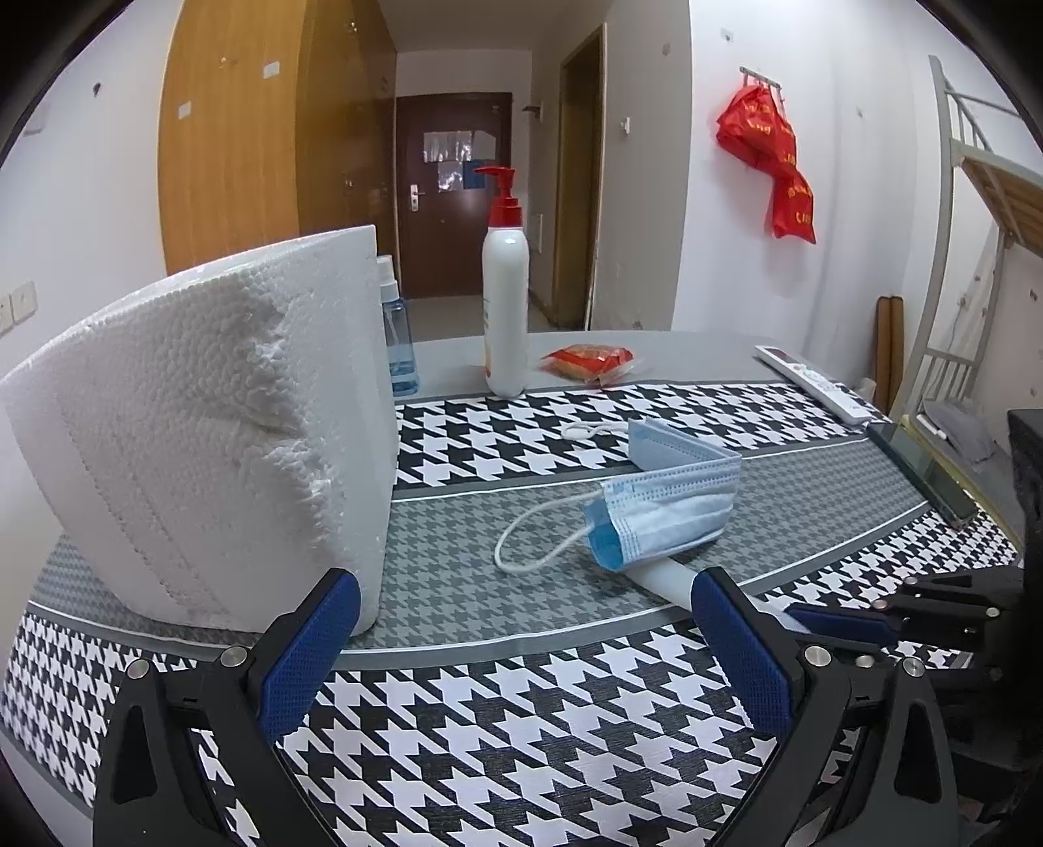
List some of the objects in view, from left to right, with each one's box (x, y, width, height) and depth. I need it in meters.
brown door: [397, 93, 115, 205]; 3.235 m
white pump bottle: [477, 166, 52, 232]; 0.285 m
blue face mask: [495, 420, 247, 153]; 0.197 m
red plastic bag: [540, 345, 97, 41]; 0.364 m
brown door: [551, 30, 53, 300]; 2.101 m
white tube: [625, 558, 71, 54]; 0.185 m
white remote control: [756, 346, 119, 79]; 0.355 m
red plastic bag: [771, 172, 45, 72]; 1.012 m

